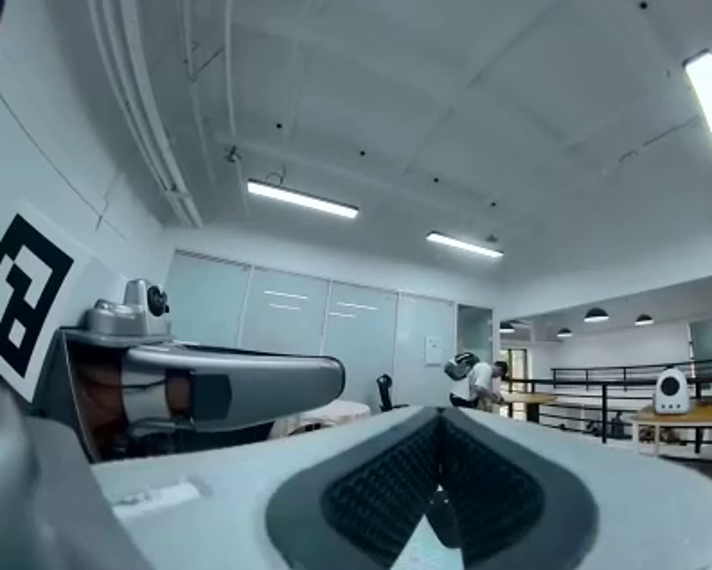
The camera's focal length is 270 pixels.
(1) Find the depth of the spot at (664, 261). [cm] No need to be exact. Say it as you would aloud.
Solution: one hundred eighty-five centimetres
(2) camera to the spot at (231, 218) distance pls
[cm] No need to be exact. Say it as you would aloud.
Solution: three hundred sixty-six centimetres
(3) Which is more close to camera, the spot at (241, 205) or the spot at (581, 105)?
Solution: the spot at (581, 105)
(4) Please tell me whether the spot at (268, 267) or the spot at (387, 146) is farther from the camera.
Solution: the spot at (268, 267)
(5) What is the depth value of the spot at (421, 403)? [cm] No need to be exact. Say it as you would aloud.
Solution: three hundred seventy-seven centimetres
